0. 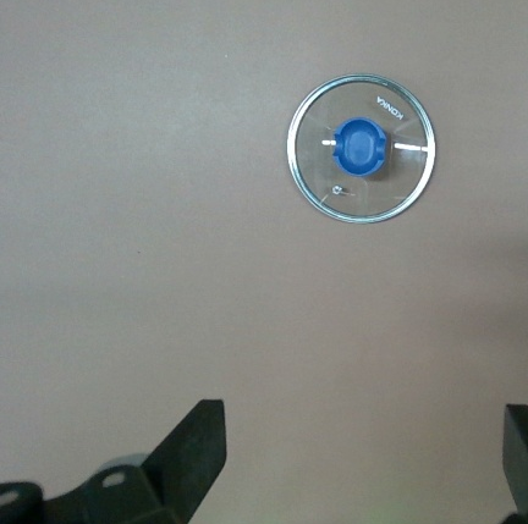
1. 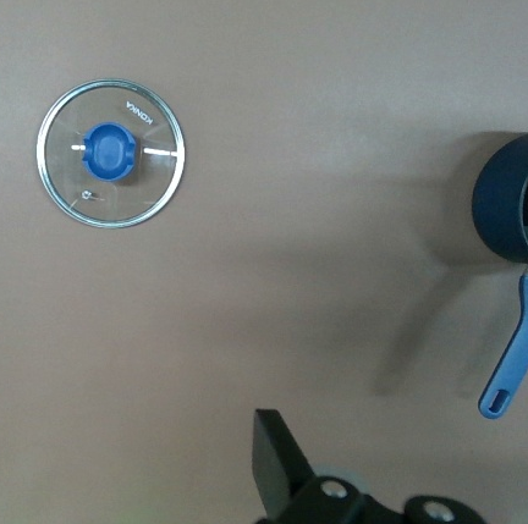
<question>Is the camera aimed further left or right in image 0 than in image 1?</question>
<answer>left</answer>
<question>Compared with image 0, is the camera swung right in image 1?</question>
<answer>yes</answer>
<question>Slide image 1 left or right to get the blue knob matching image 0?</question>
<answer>right</answer>
